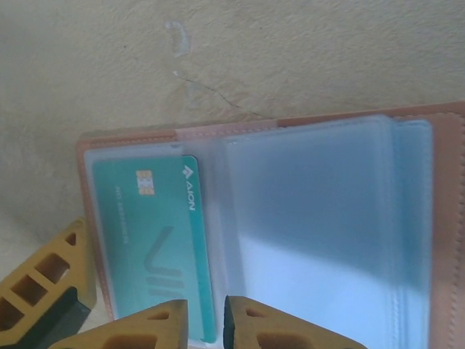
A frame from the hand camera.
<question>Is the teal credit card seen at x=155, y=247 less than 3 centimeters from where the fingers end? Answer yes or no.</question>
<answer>no</answer>
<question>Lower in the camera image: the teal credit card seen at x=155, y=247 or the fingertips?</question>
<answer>the fingertips</answer>
